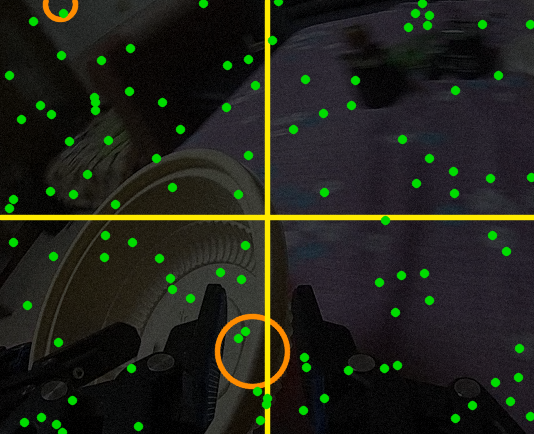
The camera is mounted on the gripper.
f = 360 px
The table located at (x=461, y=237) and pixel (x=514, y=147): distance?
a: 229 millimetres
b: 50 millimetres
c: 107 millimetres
c
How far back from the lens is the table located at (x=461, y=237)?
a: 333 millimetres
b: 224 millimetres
b
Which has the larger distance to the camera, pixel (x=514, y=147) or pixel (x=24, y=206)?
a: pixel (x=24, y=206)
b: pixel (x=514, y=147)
a
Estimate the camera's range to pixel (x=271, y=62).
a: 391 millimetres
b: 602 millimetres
b
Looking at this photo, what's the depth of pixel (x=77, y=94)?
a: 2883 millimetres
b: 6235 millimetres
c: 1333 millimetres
a
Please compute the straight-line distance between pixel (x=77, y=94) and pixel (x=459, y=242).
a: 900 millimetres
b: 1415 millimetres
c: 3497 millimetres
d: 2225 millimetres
c
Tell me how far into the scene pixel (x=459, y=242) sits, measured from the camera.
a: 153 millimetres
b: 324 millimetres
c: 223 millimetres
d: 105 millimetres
c
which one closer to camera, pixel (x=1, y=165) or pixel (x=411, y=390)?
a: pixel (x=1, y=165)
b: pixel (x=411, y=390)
b
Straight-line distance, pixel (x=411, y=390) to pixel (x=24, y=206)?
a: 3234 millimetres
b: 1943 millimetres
a
